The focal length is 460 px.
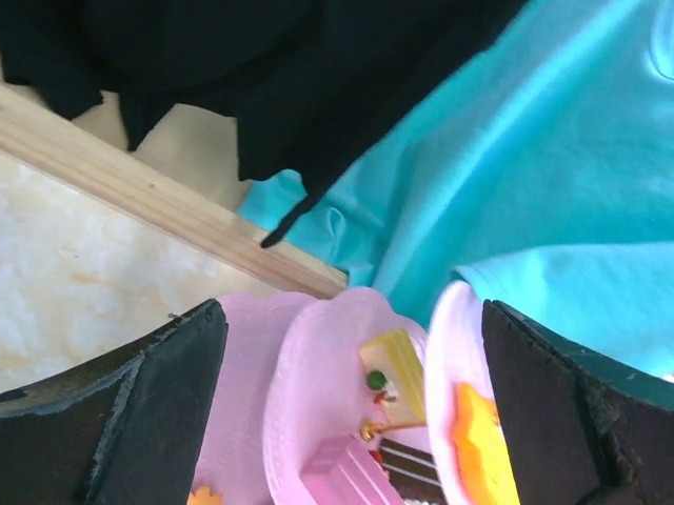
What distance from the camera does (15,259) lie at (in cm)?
31.7

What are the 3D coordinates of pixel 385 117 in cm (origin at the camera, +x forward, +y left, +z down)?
(26.0, -2.8, -7.8)

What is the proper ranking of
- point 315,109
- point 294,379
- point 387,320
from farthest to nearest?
point 387,320 > point 315,109 > point 294,379

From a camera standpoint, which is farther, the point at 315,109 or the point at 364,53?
the point at 315,109

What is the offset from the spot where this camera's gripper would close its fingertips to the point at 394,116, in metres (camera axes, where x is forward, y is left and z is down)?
(0.106, -0.027, -0.096)

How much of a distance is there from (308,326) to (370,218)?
22.4 cm

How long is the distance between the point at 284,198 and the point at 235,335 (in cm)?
17.0

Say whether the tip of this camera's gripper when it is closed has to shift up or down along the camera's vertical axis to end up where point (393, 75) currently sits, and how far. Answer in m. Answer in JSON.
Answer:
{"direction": "up", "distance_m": 0.130}

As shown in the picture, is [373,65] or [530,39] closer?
[373,65]

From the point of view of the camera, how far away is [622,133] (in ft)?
0.935

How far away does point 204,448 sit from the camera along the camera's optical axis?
1.131 ft

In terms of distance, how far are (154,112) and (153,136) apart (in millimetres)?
22

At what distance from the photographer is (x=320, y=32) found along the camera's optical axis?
279 mm

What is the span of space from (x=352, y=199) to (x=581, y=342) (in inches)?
12.40

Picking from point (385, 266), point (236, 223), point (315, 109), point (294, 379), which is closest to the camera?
point (294, 379)

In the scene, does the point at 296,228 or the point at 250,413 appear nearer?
the point at 250,413

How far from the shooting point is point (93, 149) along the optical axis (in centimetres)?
33.0

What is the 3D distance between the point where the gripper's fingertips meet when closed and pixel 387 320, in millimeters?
219

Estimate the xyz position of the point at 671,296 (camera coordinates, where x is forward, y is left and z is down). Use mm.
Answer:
(204, -156, 20)

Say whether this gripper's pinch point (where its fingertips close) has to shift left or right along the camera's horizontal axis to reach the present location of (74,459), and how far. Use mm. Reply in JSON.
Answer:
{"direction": "left", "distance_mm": 45}

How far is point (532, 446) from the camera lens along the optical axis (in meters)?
0.105

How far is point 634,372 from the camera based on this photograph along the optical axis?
8.6cm

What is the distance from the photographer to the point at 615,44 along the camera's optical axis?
326 mm

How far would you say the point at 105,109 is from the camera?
40.2cm

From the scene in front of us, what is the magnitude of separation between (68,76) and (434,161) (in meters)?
0.312

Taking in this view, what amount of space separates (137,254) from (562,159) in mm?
337

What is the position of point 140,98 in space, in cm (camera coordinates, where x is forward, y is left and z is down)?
(41.1, 17.6, -13.8)
